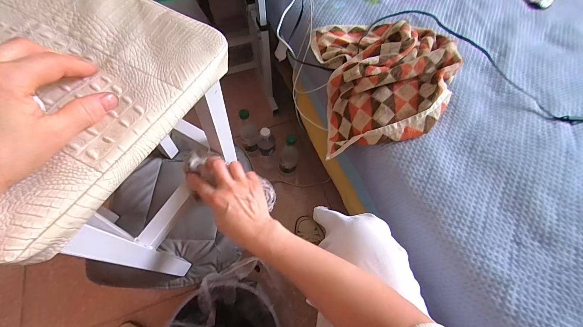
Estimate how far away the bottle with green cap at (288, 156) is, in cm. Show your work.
Edges: (292, 134), (287, 173)
Physical span ≈ 13.7 cm
Span in the image = √((292 - 287)² + (173 - 134)²) = 39 px
Focal length ≈ 260 px
Distance = focal length × physical span / span in the image = 260 × 13.7 / 39 = 91.3 cm
